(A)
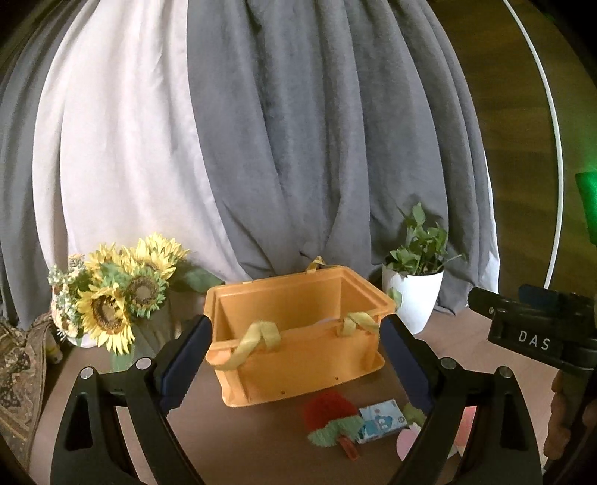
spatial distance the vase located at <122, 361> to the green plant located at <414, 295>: 20 inches
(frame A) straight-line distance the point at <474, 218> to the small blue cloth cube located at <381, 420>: 18 inches
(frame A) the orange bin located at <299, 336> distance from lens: 11 inches
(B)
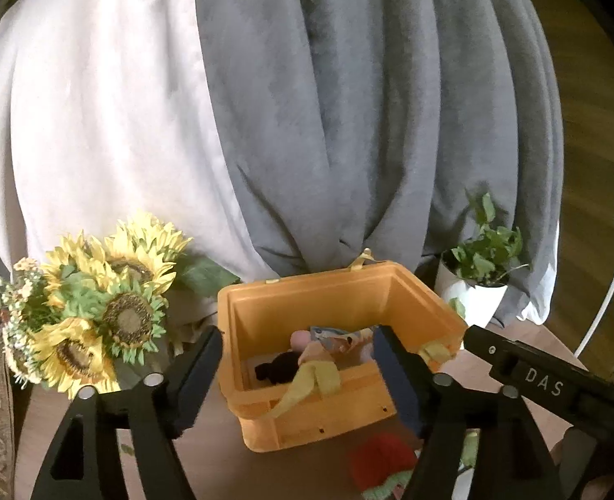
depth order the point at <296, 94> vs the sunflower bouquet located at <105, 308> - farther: the point at <296, 94>
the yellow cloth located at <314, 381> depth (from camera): 8 inches
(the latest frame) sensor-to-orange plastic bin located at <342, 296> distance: 16 inches
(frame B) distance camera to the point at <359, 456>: 8 inches
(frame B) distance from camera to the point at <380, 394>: 11 inches
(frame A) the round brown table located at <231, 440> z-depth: 10 inches
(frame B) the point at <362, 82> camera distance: 13 inches
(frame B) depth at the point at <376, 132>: 15 inches
